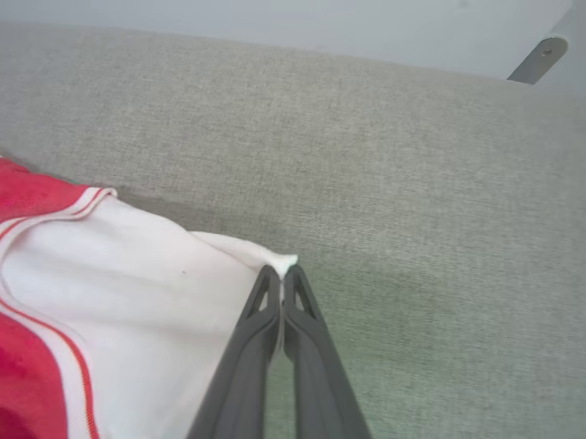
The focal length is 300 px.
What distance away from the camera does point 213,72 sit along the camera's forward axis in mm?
209

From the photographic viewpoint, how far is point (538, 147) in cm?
20.8

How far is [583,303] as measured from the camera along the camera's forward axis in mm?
170

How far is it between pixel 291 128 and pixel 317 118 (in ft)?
0.064

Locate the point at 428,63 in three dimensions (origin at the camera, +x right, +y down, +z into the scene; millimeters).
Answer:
(166, -192, 375)

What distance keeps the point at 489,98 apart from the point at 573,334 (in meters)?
0.162

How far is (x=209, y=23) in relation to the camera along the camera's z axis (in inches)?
13.88

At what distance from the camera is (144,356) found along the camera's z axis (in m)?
0.124

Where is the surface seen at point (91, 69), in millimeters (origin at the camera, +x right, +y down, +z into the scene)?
(-142, -107, 203)

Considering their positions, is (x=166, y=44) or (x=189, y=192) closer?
(x=189, y=192)

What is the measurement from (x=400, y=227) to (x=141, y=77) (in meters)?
0.197

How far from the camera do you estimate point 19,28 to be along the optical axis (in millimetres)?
221

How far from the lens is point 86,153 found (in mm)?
173

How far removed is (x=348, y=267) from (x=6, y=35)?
313 mm

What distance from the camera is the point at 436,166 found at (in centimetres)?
19.3

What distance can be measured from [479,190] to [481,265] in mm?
48

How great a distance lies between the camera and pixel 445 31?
1.099 feet

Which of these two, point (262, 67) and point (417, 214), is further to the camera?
point (262, 67)

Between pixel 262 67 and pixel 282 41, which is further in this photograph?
pixel 282 41

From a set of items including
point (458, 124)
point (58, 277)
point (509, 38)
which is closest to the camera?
point (58, 277)

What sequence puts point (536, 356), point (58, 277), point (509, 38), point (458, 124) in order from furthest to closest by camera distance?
point (509, 38) > point (458, 124) > point (536, 356) > point (58, 277)

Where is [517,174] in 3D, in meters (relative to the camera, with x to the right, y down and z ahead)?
(0.143, -0.029, 0.197)

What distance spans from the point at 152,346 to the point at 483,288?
0.552 feet
